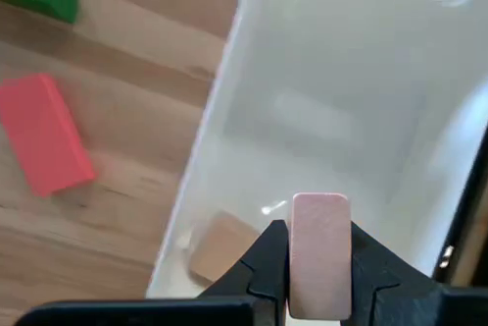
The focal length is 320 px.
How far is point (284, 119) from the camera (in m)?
0.21
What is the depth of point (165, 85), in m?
0.19
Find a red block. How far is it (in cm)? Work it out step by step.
Pixel: (40, 133)
Edge pixels: (17, 79), (68, 187)
Size in pixels = √((68 - 17)² + (187 - 79)²) = 119 px
Real size ≈ 6.1 cm
Distance = focal length · real size / size in pixels = 320 · 6.1 / 119 = 16.4 cm
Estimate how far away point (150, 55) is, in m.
0.19
